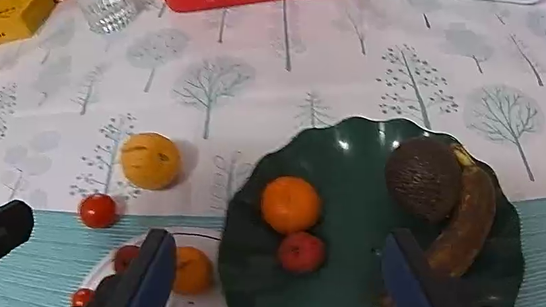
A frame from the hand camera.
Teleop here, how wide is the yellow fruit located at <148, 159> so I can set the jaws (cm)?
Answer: 5 cm
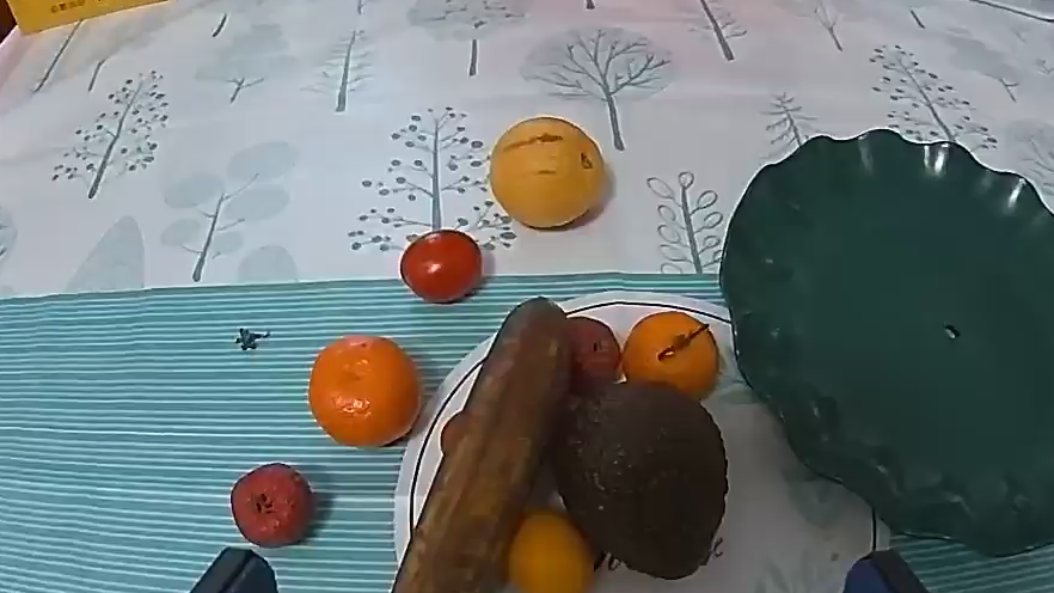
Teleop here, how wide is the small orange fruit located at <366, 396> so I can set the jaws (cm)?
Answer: 4 cm
